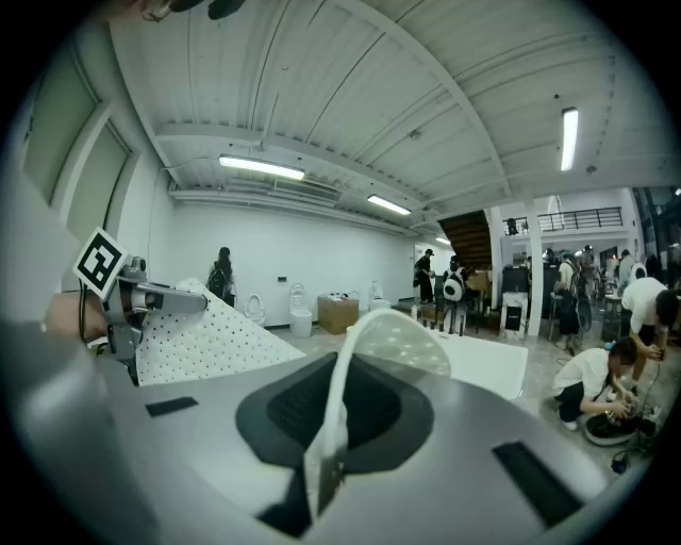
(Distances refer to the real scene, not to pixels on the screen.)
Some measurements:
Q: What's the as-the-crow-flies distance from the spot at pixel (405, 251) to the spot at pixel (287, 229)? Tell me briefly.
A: Just about 3.92 m.
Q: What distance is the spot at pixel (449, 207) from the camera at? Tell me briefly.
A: Estimated at 3.48 m.
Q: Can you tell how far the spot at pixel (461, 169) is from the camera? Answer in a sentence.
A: The camera is 2.06 m from the spot at pixel (461, 169).
